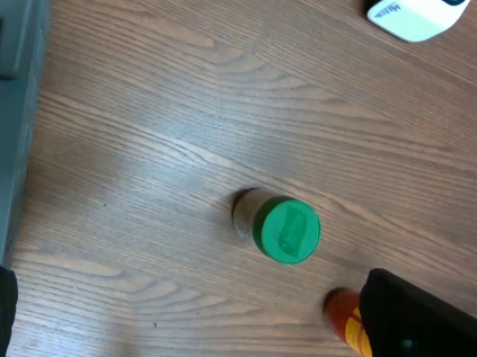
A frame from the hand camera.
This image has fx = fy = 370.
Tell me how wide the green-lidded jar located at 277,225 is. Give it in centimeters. 5.9 centimeters
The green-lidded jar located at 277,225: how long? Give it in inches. 4.0 inches
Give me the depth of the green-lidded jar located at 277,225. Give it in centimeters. 36.1 centimeters
